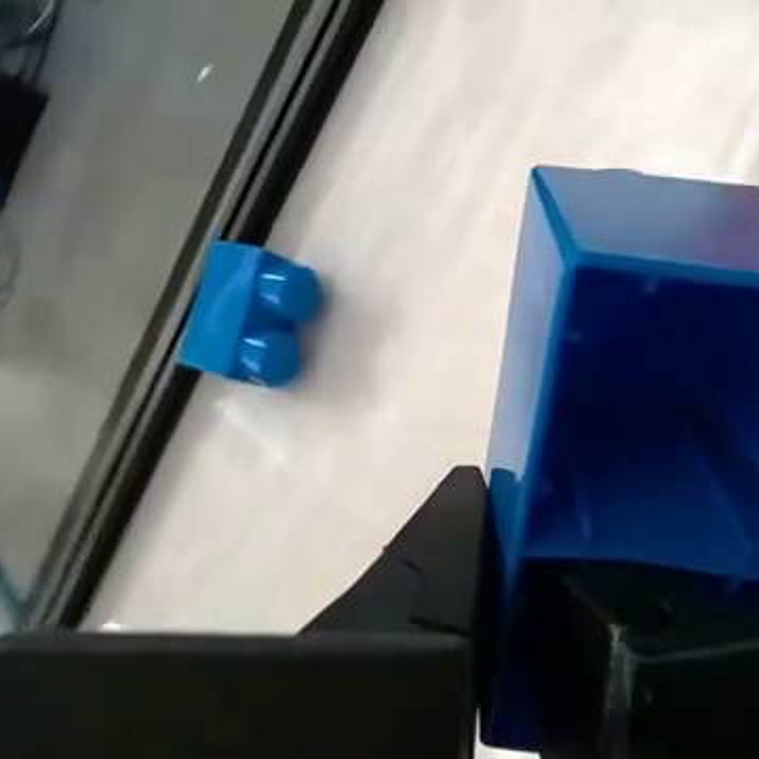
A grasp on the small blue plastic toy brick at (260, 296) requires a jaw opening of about 5.2 centimetres.
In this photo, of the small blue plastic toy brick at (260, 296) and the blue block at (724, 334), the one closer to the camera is the blue block.
